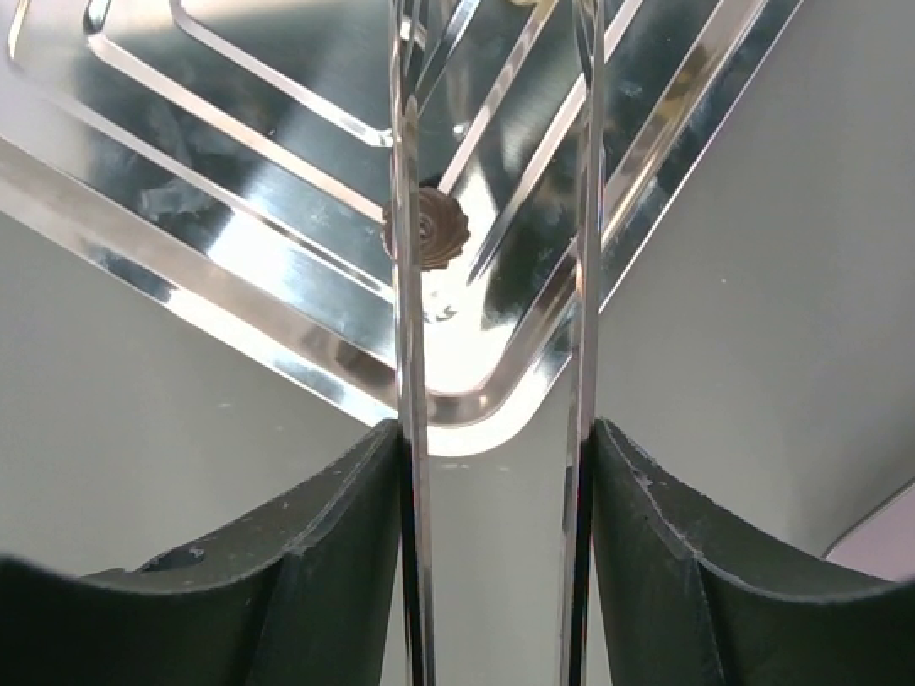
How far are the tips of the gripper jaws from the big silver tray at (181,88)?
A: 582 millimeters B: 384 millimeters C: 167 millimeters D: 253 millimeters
C: 167 millimeters
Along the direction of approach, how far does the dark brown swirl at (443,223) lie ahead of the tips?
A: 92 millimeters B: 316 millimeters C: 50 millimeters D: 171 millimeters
A: 92 millimeters
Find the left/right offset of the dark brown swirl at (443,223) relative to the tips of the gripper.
19 millimeters to the left
